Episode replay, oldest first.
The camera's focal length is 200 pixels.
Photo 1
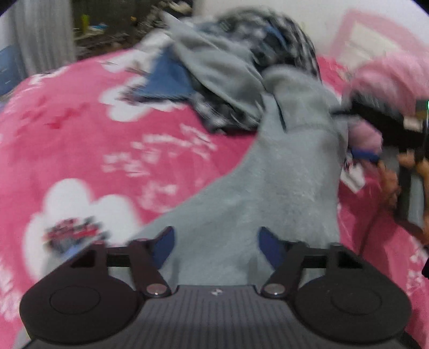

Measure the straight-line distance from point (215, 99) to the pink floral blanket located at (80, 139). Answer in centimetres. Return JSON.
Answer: {"estimate_cm": 28.3}
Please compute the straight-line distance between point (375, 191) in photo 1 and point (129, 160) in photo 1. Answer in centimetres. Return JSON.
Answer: {"estimate_cm": 47.1}
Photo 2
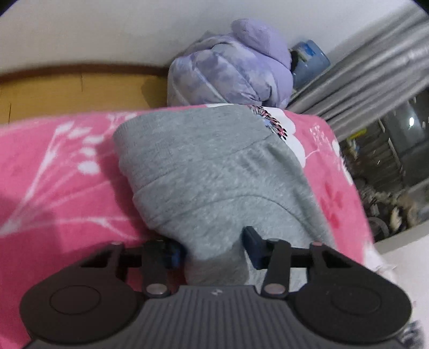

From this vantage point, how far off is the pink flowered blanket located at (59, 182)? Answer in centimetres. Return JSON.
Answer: {"estimate_cm": 10.0}
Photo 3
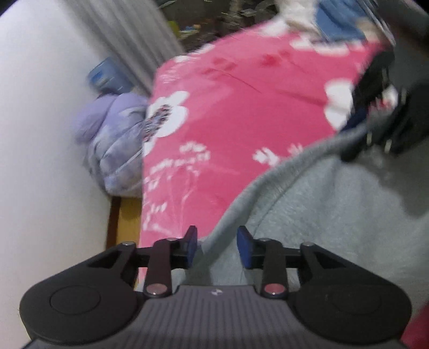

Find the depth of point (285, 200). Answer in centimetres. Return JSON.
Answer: {"estimate_cm": 17.7}
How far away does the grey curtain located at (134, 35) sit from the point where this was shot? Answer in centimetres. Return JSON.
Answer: {"estimate_cm": 118.9}
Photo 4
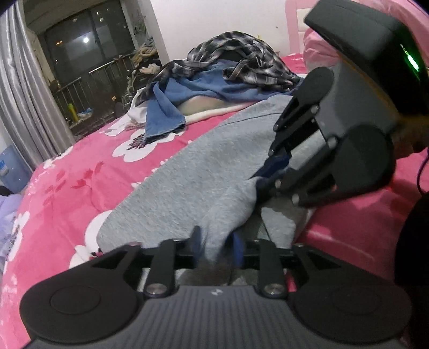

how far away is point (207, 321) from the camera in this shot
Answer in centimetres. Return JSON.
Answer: {"estimate_cm": 4.6}
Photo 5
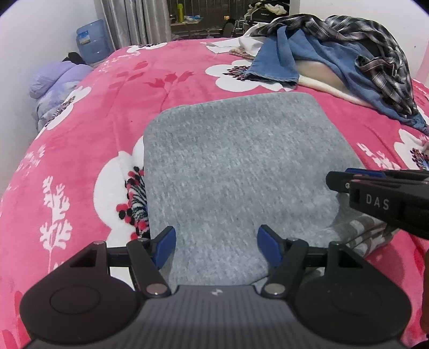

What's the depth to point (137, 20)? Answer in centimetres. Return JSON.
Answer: {"estimate_cm": 122.7}
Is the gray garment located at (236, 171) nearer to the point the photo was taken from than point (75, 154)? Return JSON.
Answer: {"estimate": true}
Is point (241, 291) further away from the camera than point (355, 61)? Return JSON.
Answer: {"estimate": false}
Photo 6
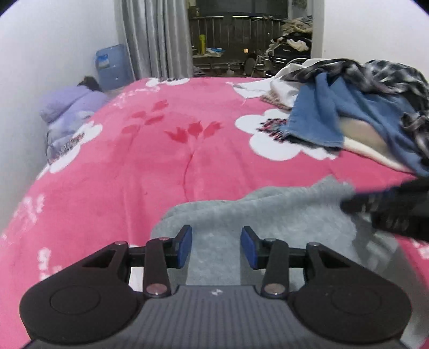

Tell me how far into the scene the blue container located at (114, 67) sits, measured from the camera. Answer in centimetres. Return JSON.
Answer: {"estimate_cm": 125.7}
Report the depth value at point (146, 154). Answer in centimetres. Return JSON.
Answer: {"estimate_cm": 34.3}
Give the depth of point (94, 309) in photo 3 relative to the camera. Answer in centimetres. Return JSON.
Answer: {"estimate_cm": 4.4}
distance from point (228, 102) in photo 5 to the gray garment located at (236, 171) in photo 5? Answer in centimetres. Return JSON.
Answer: {"estimate_cm": 9.0}
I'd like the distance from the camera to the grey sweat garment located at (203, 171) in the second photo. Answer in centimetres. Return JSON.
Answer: {"estimate_cm": 12.5}
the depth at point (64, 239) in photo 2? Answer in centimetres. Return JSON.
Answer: {"estimate_cm": 9.1}
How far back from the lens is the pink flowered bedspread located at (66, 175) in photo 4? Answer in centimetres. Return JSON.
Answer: {"estimate_cm": 51.9}
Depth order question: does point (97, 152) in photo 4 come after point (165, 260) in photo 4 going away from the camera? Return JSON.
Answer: {"estimate": true}
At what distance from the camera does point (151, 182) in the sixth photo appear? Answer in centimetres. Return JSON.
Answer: {"estimate_cm": 28.5}
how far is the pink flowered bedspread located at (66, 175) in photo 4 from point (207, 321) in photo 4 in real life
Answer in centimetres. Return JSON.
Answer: {"estimate_cm": 68.0}
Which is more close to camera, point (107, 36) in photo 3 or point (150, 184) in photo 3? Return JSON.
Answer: {"estimate": "point (150, 184) in photo 3"}
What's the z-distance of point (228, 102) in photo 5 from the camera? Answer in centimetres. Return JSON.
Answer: {"estimate_cm": 21.8}
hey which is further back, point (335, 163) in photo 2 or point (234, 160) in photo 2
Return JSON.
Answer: {"estimate": "point (335, 163) in photo 2"}
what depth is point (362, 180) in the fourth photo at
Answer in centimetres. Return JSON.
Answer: {"estimate_cm": 8.6}
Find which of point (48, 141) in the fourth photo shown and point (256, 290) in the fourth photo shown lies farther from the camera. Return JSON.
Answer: {"estimate": "point (48, 141) in the fourth photo shown"}
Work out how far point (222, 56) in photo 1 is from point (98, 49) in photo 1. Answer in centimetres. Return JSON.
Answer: {"estimate_cm": 236.3}
